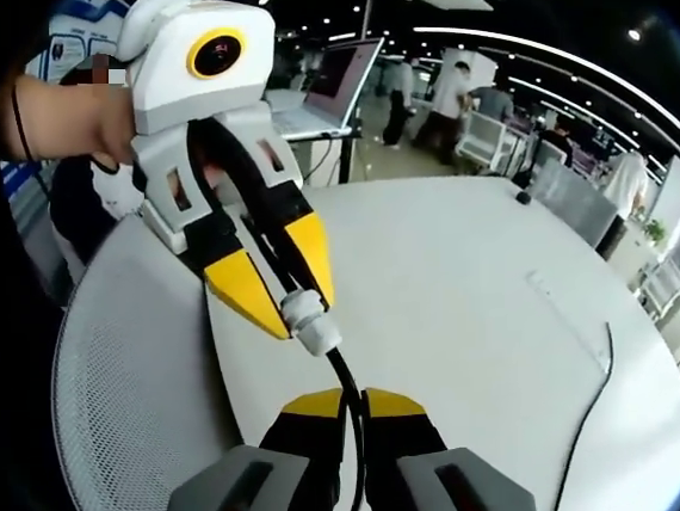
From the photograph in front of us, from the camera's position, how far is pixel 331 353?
0.114m

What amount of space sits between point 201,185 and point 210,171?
0.141 ft

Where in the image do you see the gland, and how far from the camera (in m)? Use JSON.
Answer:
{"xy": [313, 324], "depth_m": 0.111}

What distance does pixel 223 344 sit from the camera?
0.281 m

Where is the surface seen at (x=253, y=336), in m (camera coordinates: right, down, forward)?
(-0.110, 0.101, 0.296)

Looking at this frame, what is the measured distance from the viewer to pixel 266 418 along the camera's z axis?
22.0cm

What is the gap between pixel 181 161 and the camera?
0.102 m

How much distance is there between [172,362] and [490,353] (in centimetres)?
41.8

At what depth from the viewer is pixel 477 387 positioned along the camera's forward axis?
0.850 feet

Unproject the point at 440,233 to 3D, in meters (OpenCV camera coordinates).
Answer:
(0.217, -0.049, 0.514)

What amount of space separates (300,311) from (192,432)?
0.722 feet

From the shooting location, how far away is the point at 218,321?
30.4 cm

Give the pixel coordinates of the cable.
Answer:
(344, 377)

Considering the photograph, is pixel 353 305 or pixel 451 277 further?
pixel 451 277

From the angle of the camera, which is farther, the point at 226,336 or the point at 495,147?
the point at 495,147

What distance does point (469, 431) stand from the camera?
0.701 ft

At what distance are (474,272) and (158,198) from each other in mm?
478

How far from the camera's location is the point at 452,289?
38.9 centimetres
